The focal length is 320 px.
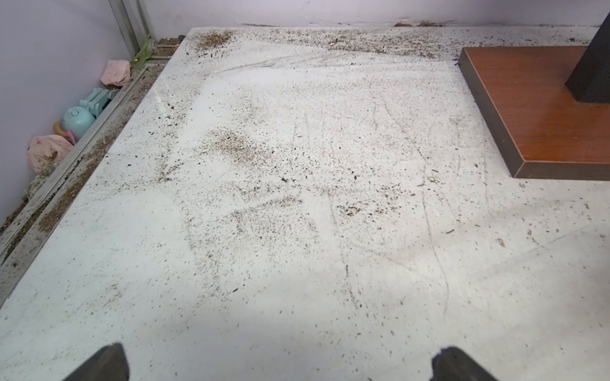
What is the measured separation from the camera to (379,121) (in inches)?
11.02

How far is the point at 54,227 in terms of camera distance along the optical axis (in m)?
0.23

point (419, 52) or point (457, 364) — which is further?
point (419, 52)

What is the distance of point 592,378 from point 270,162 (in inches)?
8.35

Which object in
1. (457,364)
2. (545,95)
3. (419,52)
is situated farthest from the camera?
(419,52)

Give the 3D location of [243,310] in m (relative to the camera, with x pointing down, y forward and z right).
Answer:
(0.063, 0.178, -0.035)

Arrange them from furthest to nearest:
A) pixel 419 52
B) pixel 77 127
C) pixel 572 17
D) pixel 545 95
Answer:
1. pixel 572 17
2. pixel 419 52
3. pixel 77 127
4. pixel 545 95

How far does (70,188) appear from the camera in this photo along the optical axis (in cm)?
25.1

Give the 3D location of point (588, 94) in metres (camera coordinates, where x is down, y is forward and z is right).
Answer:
(-0.069, 0.258, 0.216)

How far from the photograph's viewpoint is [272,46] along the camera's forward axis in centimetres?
36.8

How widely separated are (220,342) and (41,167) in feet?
0.86

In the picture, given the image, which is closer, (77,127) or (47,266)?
(47,266)

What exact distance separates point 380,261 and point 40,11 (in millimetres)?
373

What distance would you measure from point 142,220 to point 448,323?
201 mm

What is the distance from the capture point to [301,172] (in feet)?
0.80

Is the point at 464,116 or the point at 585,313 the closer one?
the point at 585,313

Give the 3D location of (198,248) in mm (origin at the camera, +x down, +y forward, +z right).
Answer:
(35, 203, -69)

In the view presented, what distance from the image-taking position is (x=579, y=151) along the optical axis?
0.23m

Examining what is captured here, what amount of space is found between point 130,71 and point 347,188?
321 mm

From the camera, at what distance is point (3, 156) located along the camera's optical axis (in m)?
0.26

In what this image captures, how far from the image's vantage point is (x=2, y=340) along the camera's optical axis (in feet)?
0.55

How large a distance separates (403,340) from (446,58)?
0.28m

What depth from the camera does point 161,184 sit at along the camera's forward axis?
0.785 feet
